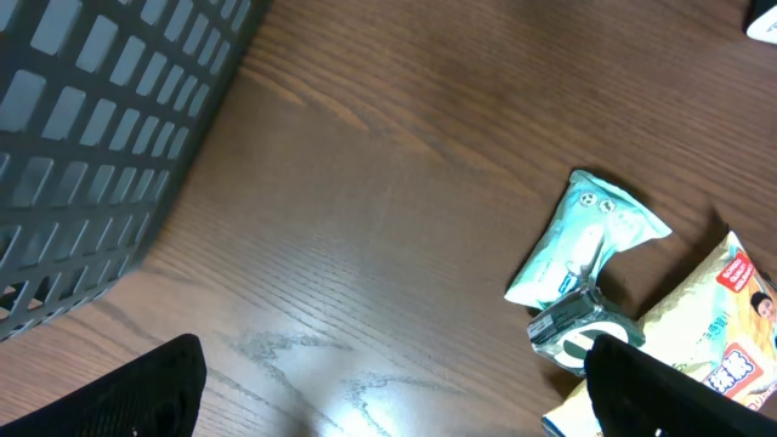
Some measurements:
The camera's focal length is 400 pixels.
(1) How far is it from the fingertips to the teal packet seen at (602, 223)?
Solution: It measures 27.5 centimetres.
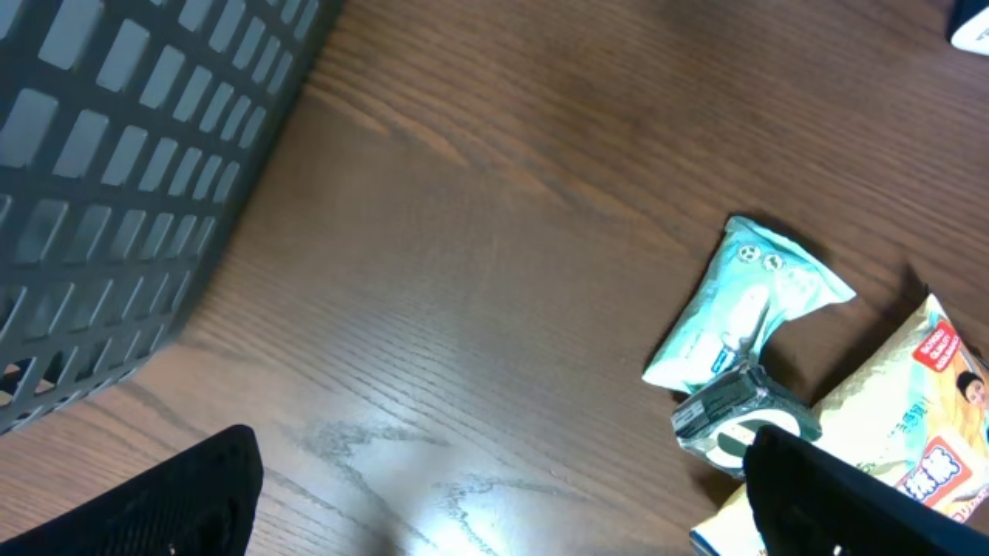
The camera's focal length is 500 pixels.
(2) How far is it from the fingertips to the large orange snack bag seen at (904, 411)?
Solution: It measures 31.0 centimetres.
